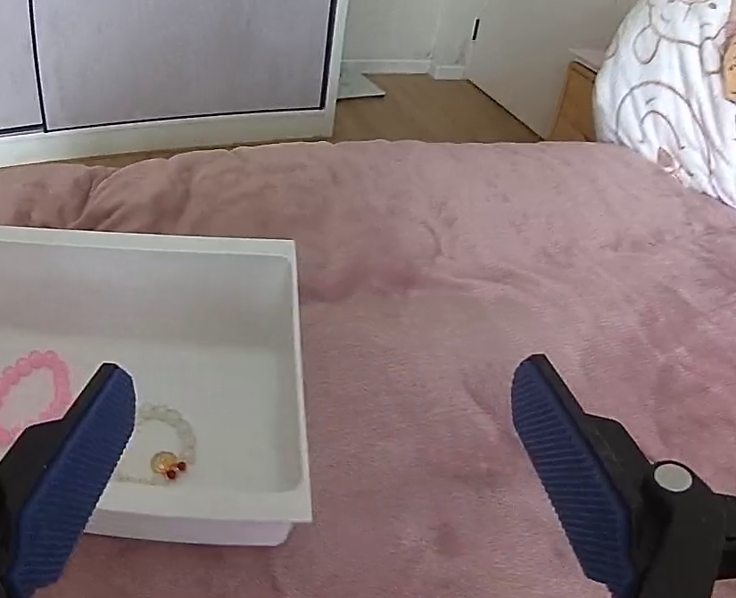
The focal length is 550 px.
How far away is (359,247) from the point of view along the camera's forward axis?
1.675 feet

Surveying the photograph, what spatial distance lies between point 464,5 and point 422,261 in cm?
220.5

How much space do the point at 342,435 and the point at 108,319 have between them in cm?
19.0

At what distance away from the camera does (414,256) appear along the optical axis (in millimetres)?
527

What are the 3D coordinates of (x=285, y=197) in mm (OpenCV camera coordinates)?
(-80, -98, 522)

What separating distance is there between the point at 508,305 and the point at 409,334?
0.372ft

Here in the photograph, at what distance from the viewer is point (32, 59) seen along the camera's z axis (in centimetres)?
129.4

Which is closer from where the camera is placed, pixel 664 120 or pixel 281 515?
pixel 281 515

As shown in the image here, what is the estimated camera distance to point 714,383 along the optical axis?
1.620ft

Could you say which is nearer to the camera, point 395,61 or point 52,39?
point 52,39

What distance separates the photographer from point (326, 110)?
184.9cm

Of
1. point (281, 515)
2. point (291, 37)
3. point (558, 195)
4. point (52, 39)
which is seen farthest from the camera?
point (291, 37)

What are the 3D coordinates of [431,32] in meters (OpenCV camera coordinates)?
(0.312, -1.220, 2.322)

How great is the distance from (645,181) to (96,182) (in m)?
0.745

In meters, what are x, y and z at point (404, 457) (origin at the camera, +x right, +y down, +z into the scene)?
(0.027, 0.115, 0.385)

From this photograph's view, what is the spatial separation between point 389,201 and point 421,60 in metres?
2.141

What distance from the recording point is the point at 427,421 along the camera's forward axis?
411 millimetres

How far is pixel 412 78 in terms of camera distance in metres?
2.446

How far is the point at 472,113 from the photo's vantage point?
226.5 cm

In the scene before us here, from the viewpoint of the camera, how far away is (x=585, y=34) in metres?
1.759

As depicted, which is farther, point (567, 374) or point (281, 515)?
point (567, 374)

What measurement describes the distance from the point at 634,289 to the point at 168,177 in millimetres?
516

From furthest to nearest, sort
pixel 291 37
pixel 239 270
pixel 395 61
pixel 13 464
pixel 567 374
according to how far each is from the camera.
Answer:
1. pixel 395 61
2. pixel 291 37
3. pixel 567 374
4. pixel 239 270
5. pixel 13 464
